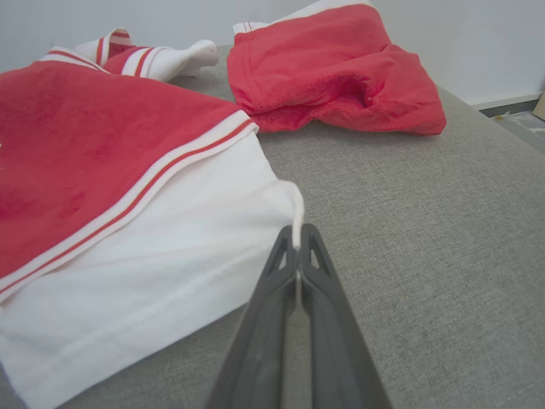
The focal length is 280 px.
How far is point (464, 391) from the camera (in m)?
0.12
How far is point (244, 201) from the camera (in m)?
0.13
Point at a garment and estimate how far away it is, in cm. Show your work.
Location: (337, 44)
Edge pixels: (227, 64), (423, 68)
Size in pixels = sqrt((423 - 227)^2 + (68 - 64)^2) = 196 px
Real size ≈ 14.9 cm
Distance = focal length * real size / size in pixels = 280 * 14.9 / 196 = 21.3 cm
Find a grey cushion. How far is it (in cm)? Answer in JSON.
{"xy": [486, 257], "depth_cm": 15.2}
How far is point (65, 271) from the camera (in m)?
0.12
